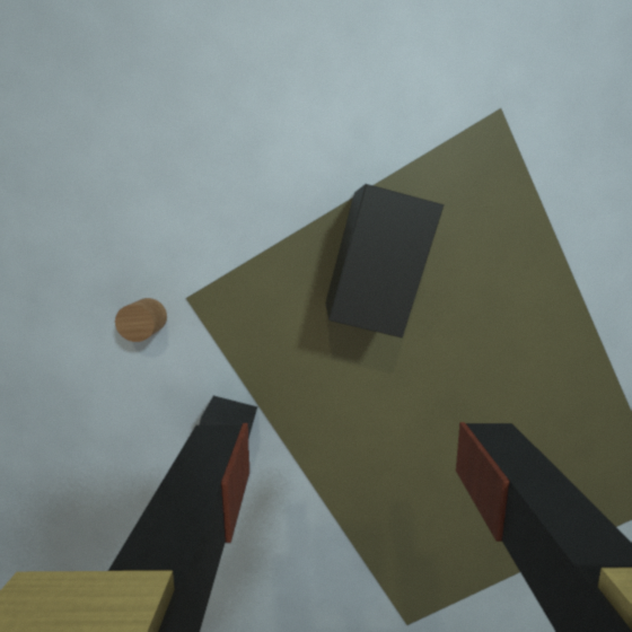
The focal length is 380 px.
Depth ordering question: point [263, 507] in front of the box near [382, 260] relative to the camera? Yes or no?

No

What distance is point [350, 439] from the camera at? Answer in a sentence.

In this image, the depth of point [350, 439] is roughly 312 mm.

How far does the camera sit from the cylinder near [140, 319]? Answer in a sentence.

In camera coordinates, the cylinder near [140, 319] has a depth of 262 mm.

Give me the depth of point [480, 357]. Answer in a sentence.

Relative to the camera, point [480, 357] sits at a depth of 298 mm.

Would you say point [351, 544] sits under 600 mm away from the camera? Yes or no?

Yes

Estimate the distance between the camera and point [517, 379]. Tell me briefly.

The photo places point [517, 379] at a depth of 303 mm.

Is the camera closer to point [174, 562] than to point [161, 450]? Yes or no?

Yes

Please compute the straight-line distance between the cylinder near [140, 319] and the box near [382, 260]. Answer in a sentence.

distance from the cylinder near [140, 319] to the box near [382, 260] is roughly 167 mm

